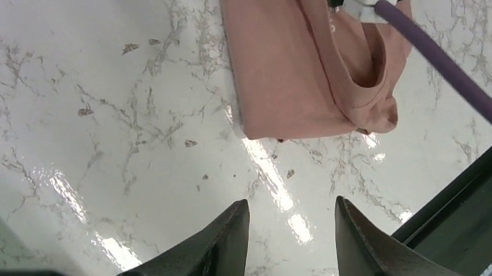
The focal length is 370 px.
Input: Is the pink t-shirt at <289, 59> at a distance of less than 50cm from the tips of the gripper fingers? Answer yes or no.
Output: yes
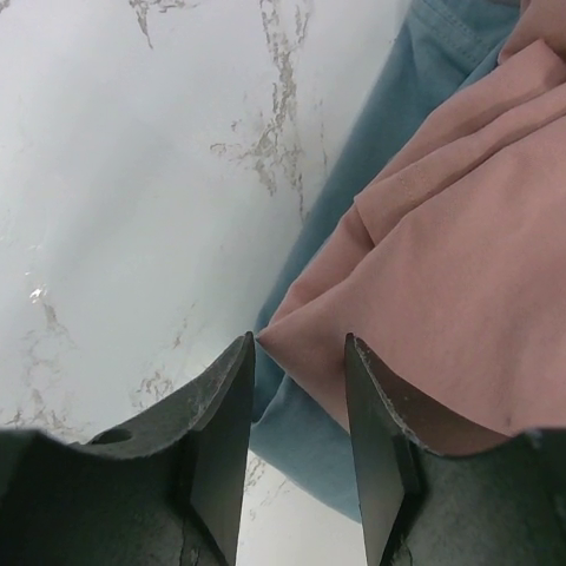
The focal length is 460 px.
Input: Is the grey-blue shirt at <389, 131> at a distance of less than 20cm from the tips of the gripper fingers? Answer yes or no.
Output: yes
